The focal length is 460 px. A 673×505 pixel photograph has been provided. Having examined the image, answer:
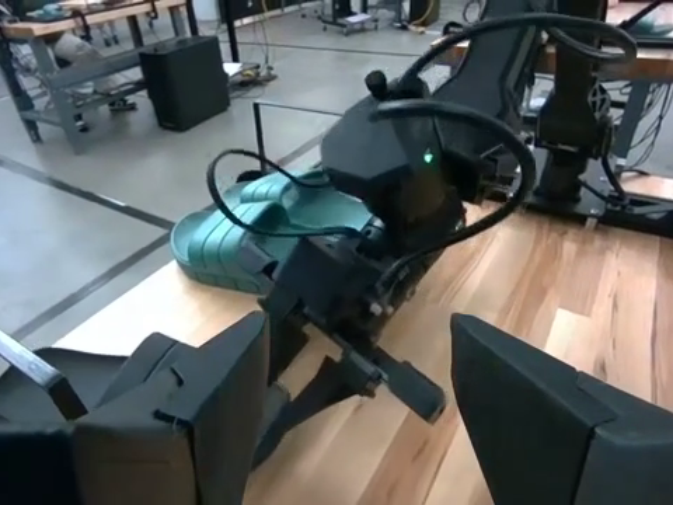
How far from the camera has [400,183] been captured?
0.850 ft

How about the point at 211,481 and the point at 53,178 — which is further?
the point at 53,178

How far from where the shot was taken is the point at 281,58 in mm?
5183

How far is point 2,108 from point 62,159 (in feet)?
5.905

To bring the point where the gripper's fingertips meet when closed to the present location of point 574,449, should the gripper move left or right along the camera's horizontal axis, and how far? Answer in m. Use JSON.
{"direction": "right", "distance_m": 0.025}

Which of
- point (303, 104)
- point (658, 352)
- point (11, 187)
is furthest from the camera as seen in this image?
point (303, 104)

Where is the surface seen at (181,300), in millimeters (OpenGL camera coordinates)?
(-174, -54, -506)

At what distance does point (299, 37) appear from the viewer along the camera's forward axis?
5745 millimetres

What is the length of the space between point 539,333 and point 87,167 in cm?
333.7

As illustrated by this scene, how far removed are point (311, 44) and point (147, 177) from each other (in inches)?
136.92

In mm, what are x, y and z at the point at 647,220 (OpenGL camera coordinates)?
(423, 43, -624)

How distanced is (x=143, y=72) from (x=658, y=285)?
147.22 inches

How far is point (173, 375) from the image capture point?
0.234 ft

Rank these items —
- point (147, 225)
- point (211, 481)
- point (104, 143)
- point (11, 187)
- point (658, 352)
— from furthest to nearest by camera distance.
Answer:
point (104, 143)
point (11, 187)
point (147, 225)
point (658, 352)
point (211, 481)

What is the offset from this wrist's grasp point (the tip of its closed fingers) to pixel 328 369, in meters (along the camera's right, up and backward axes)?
(-0.013, -0.064, -0.215)

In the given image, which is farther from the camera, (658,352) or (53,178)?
(53,178)

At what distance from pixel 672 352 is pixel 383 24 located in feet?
21.628

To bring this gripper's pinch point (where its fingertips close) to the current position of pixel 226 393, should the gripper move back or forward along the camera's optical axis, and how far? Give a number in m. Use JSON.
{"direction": "back", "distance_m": 0.037}

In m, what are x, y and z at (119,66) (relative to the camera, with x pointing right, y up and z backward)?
(-1.639, 1.405, -3.386)

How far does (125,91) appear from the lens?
11.673 feet

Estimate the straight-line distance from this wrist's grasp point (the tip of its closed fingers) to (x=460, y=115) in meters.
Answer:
0.179

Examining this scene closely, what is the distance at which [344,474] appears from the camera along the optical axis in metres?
0.382

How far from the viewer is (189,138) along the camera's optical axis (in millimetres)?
3451

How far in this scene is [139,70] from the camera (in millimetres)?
3820

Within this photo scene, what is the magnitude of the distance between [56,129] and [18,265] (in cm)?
209.0

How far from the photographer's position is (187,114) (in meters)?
3.541

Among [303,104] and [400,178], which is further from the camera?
[303,104]
